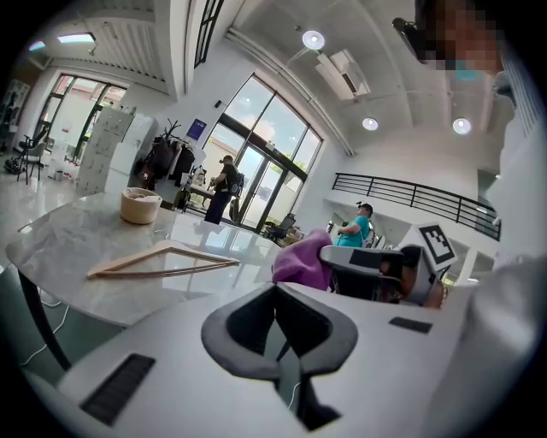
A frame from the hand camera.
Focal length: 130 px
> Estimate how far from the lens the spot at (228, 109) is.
About 2.73 m.
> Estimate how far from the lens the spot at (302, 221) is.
About 4.65 m.
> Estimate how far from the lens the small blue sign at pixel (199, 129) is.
About 2.37 m.
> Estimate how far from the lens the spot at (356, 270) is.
About 0.14 m.
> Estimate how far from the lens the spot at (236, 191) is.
About 2.07 m.
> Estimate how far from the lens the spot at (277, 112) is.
About 3.41 m.
